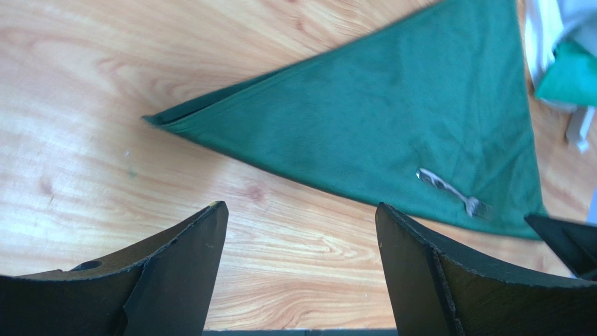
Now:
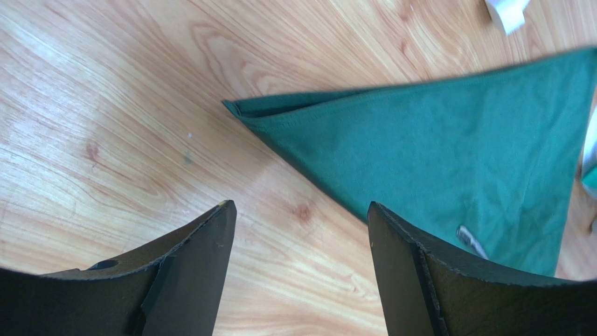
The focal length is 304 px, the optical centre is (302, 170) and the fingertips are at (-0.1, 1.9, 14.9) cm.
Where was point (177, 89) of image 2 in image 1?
[104, 117]
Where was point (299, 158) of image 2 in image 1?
[226, 146]
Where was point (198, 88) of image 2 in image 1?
[122, 112]
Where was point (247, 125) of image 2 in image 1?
[170, 131]
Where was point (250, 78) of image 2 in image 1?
[164, 92]
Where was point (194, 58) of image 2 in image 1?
[110, 88]
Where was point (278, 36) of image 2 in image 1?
[177, 50]
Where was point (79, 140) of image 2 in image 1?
[32, 180]
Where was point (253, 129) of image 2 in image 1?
[177, 133]
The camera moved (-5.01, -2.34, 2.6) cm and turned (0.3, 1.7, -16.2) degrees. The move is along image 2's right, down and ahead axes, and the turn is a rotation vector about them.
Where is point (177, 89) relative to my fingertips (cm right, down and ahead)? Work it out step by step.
Same point in image 1: (104, 117)
Lens distortion: small
Corrected for the turn = (104, 117) rotated by (-0.3, -1.7, 16.2) degrees = (114, 62)
Disparity in x = 114 - 177 = -63 px
Pixels from centre = 114 - 302 = -188 px
Depth = (focal length * move right - pixels from centre * move ahead) / disparity = (304 * (-5.01) - (-188) * 2.6) / (-63) = (-1523.04 - (-488.8)) / (-63) = -1034.24 / (-63) = 16.4 cm
Right of the camera = (x - centre x) * depth / focal length = (177 - 302) * 16.4 / 304 = -6.7 cm
Down from the camera = (y - centre y) * depth / focal length = (89 - 170) * 16.4 / 304 = -4.4 cm
Offset = (right, down, depth) - fingertips = (-6.7, -4.4, 16.4) - (-0.1, 1.9, 14.9) = (-6.6, -6.3, 1.5) cm
Would the fingertips close on that exact spot? no
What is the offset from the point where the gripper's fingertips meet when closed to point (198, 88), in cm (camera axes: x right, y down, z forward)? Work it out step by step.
Same point in image 1: (122, 112)
Lens distortion: small
Corrected for the turn = (122, 112) rotated by (-0.3, -1.7, 16.2) degrees = (134, 63)
Disparity in x = 134 - 198 = -64 px
Pixels from centre = 134 - 302 = -168 px
Depth = (focal length * move right - pixels from centre * move ahead) / disparity = (304 * (-5.01) - (-168) * 2.6) / (-64) = (-1523.04 - (-436.8)) / (-64) = -1086.24 / (-64) = 17.0 cm
Right of the camera = (x - centre x) * depth / focal length = (198 - 302) * 17.0 / 304 = -5.8 cm
Down from the camera = (y - centre y) * depth / focal length = (88 - 170) * 17.0 / 304 = -4.6 cm
Offset = (right, down, depth) - fingertips = (-5.8, -4.6, 17.0) - (-0.1, 1.9, 14.9) = (-5.7, -6.5, 2.1) cm
Would the fingertips close on that exact spot? no
